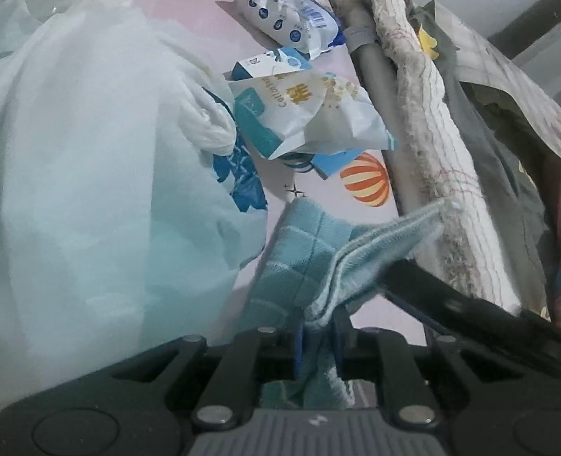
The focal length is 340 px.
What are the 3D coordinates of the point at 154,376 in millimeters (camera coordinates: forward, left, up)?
(79, 34, -38)

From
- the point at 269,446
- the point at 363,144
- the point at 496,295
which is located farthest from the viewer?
the point at 496,295

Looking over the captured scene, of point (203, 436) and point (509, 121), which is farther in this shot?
point (509, 121)

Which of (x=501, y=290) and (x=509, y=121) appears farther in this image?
(x=509, y=121)

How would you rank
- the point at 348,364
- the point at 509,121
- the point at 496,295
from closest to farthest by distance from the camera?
the point at 348,364 < the point at 496,295 < the point at 509,121

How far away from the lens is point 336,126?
23.1 cm

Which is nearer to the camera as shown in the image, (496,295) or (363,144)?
(363,144)

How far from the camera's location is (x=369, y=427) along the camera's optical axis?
0.055 meters

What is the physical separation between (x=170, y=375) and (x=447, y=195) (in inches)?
12.09

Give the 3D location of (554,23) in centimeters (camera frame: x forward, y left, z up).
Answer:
(137.0, -170.8, 135.5)

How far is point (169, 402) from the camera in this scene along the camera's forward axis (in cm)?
6.6

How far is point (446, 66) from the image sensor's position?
0.404 metres

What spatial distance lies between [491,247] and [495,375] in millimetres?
277

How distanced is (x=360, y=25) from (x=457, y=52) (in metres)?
0.162

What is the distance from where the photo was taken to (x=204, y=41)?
29.2 cm

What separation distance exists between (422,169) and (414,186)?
0.020m

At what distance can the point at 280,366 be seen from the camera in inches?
3.69

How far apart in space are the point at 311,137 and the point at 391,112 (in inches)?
7.02

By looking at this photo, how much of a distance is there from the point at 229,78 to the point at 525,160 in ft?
1.733

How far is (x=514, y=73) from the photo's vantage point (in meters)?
0.543

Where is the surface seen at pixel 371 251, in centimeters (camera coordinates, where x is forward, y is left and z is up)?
(15.1, -4.1, -1.1)

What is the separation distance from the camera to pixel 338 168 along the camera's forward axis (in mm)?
296

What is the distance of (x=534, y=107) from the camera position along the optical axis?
51.8 centimetres
